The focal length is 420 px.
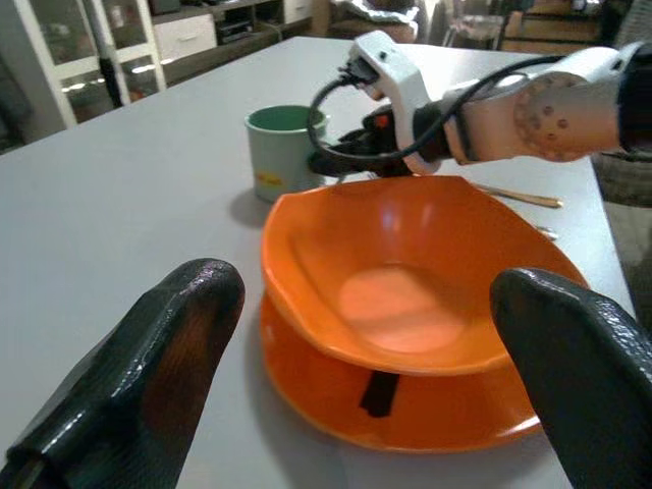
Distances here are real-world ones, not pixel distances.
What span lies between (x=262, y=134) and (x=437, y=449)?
0.919ft

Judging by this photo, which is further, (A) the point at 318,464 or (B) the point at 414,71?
(B) the point at 414,71

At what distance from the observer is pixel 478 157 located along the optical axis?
29.0 cm

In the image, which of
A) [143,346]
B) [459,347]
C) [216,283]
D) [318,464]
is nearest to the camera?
[143,346]

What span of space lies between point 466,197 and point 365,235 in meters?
0.08

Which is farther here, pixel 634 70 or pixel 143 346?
pixel 634 70

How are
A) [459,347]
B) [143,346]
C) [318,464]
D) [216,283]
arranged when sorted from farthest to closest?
1. [459,347]
2. [318,464]
3. [216,283]
4. [143,346]

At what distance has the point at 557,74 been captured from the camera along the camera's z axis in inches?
9.28

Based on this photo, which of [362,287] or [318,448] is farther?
[362,287]

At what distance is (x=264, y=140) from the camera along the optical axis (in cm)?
36.5

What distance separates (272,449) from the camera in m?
0.20

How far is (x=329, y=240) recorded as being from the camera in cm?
30.2

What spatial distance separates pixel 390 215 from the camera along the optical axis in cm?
32.2

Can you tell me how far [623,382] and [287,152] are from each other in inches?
13.07

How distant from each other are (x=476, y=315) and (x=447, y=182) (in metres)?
0.10

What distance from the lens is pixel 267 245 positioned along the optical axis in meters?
0.25

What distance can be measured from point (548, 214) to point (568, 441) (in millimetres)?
360

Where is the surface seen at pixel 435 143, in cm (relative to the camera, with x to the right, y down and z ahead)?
(7.7, -7.3, 29.8)

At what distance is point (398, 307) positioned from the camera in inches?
11.08

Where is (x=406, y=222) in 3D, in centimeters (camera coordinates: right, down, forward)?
(6.1, -1.7, 32.2)

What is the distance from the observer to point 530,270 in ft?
0.30

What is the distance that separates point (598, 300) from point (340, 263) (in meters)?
0.23

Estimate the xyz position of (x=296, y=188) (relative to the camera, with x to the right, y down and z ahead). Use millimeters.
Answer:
(-30, -53, 391)
